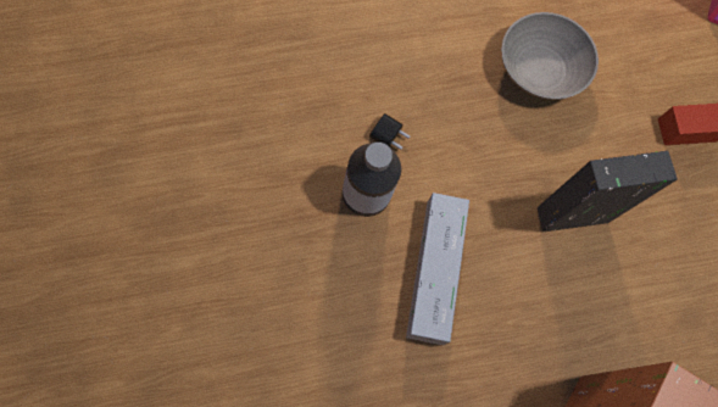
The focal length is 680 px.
Compute the depth of the box at pixel (x=438, y=269) in camera coordinates. (Unit: meters) Around 0.836 m
How far from the camera would you say the charger at pixel (x=388, y=130) is (meters)? Around 0.905 m
For this image, determine the depth of the block at pixel (x=695, y=123). (Unit: meters) Around 0.927 m
What's the distance to the bottle at pixel (x=371, y=179) from the camera position (meters)? Around 0.787 m
